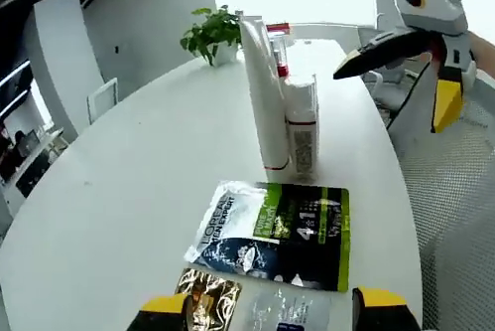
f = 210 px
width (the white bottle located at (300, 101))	1.2 inches
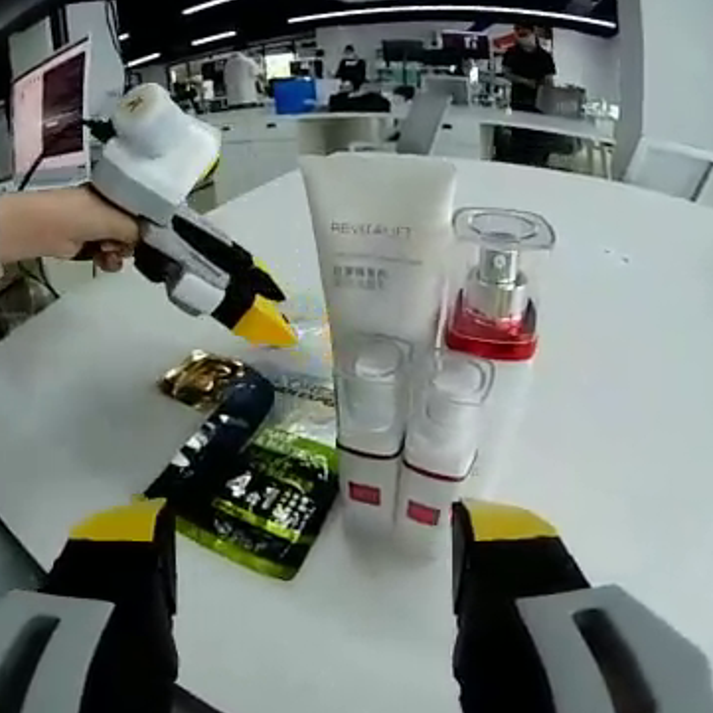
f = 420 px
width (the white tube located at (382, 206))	2.0 inches
